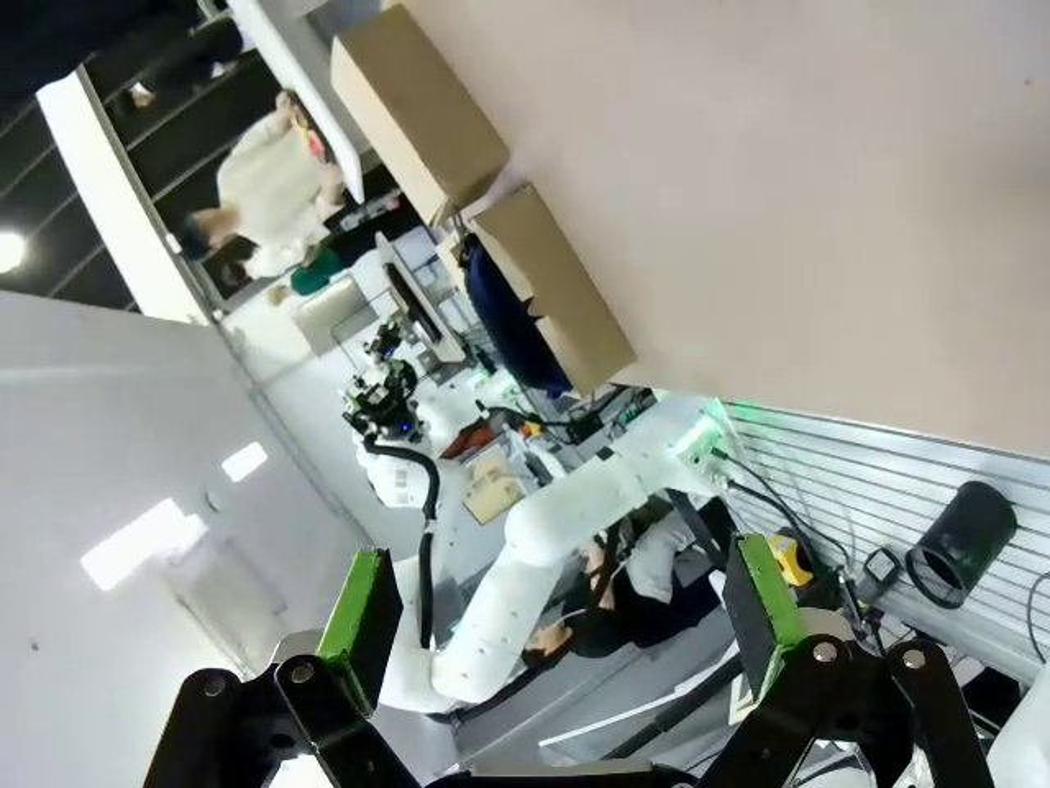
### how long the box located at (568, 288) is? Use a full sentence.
The object referred to as the box located at (568, 288) is roughly 232 mm long.

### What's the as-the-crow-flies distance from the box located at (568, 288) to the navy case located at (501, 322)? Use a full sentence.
distance from the box located at (568, 288) to the navy case located at (501, 322) is roughly 88 mm

